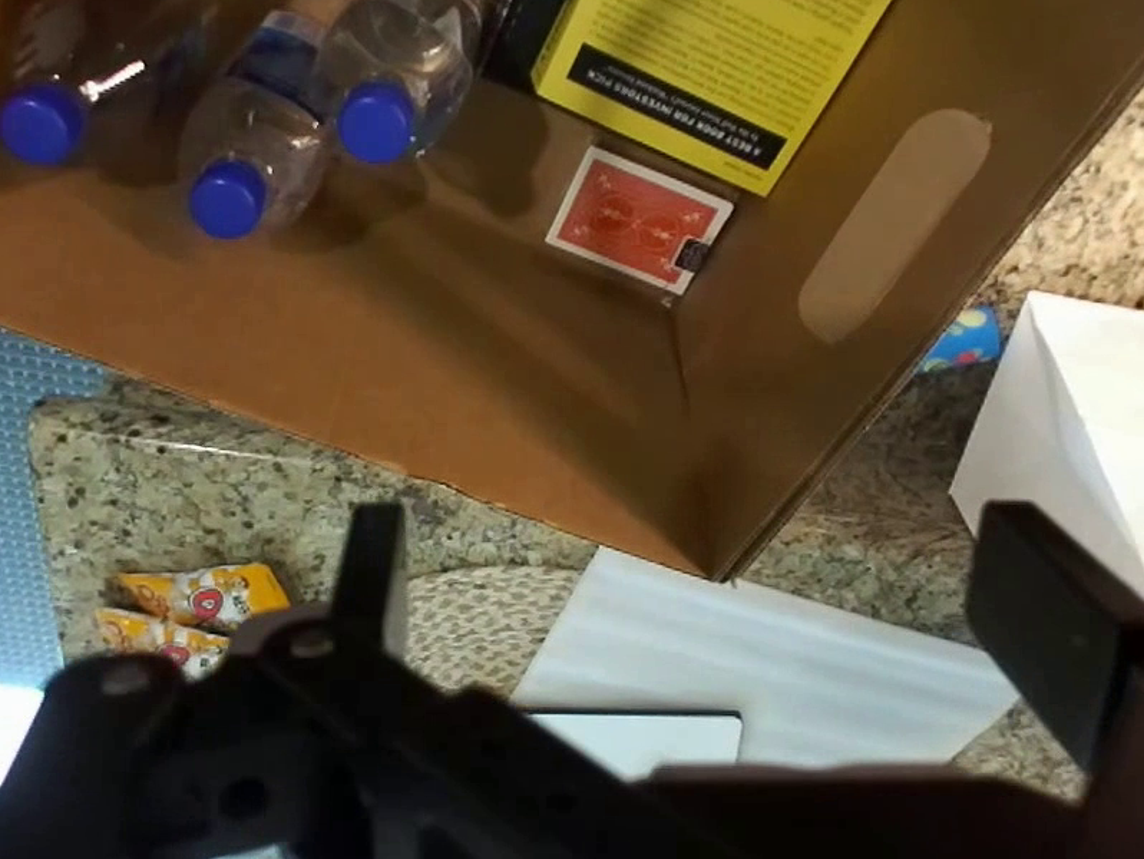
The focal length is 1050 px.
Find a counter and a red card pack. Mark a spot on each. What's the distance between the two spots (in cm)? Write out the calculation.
Counter: at (265, 476), depth ≈ 62.3 cm
Red card pack: at (641, 218), depth ≈ 60.7 cm
Offset across the image ≈ 26.6 cm
Depth offset = 62.3 − 60.7 = 1.6 cm
Distance = √(offset across the image² + depth offset²) = √(26.6² + 1.6²) = 26.6 cm
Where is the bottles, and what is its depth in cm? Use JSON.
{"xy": [255, 146], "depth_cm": 46.6}
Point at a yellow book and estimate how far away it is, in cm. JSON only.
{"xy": [737, 38], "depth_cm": 52.3}
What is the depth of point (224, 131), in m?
0.469
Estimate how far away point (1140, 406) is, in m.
0.535
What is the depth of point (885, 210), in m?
0.413
